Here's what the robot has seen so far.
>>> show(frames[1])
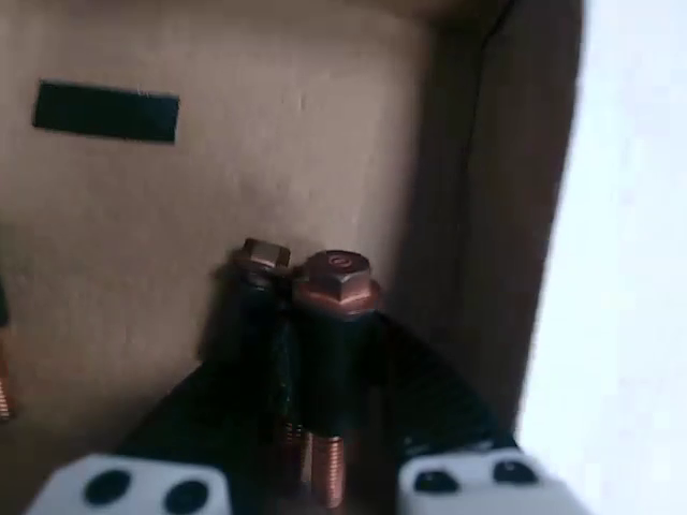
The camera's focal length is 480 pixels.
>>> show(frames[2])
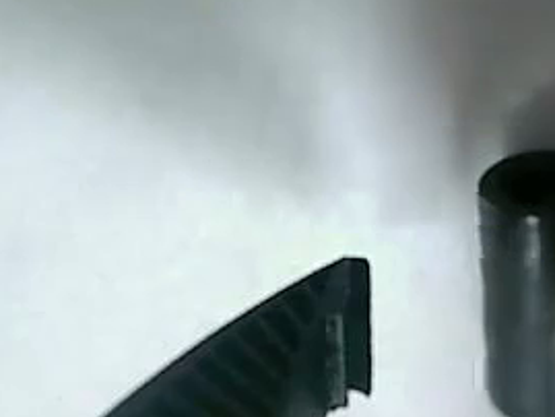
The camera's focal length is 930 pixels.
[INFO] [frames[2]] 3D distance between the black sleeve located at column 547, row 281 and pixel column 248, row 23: 1.9 in
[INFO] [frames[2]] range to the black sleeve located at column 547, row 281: 4.1 in
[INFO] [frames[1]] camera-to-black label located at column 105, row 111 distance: 6.8 in
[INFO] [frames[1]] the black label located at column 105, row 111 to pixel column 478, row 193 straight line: 5.2 in
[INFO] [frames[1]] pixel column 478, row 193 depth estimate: 6.2 in
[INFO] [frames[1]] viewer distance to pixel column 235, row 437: 3.4 in
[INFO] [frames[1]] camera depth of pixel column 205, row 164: 6.8 in
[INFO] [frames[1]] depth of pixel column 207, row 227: 6.7 in
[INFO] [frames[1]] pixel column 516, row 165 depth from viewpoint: 5.2 in
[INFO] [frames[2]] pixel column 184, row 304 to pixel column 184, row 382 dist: 1.3 in
